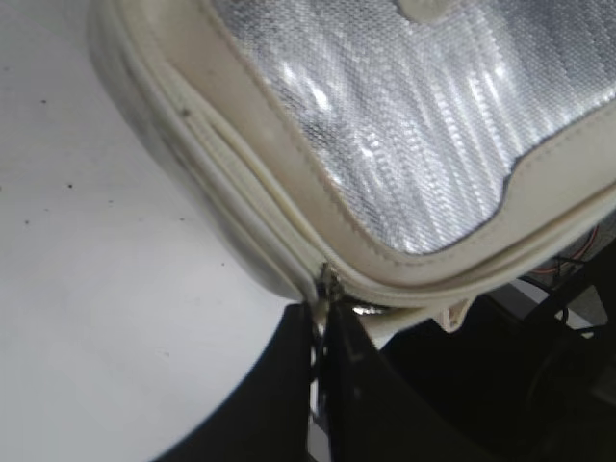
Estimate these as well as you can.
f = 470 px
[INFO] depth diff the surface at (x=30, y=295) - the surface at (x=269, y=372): 143mm
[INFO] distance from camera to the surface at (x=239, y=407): 76mm
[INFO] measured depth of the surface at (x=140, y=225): 242mm
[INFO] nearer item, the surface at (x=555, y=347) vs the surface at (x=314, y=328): The surface at (x=314, y=328)
